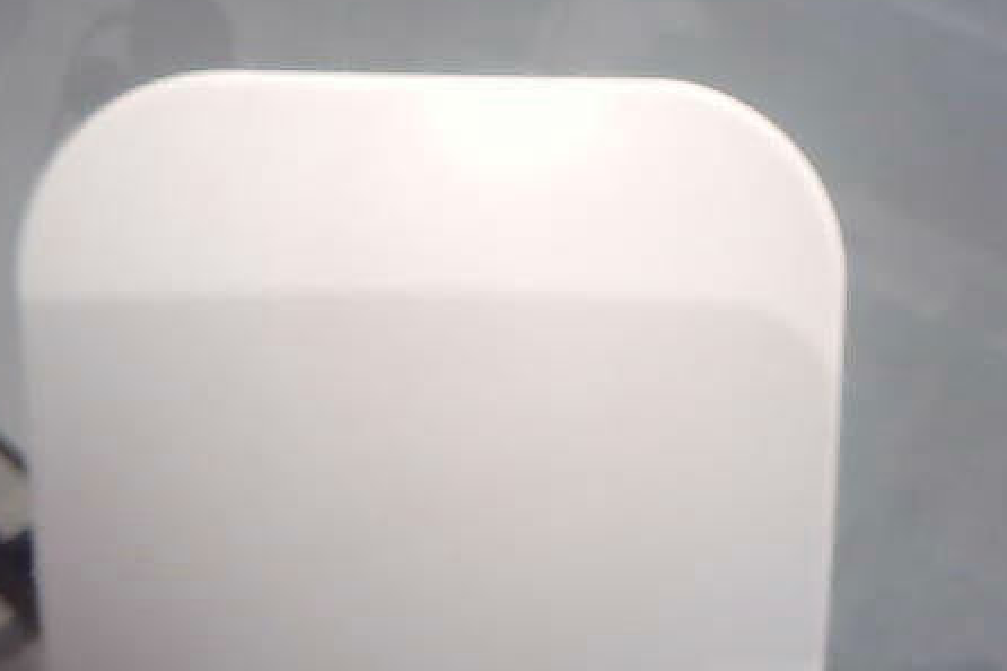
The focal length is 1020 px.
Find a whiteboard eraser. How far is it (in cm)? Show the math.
Pixel: (434, 452)
Edge pixels: (28, 451), (838, 451)
Size in pixels = 838 - 28 = 810 px
Actual size: about 5.9 cm
Distance from the camera = focal length * actual size / size in pixels = 1020 * 5.9 / 810 = 7.4 cm
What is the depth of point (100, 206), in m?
0.073
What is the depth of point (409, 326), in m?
0.075
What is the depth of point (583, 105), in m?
0.075
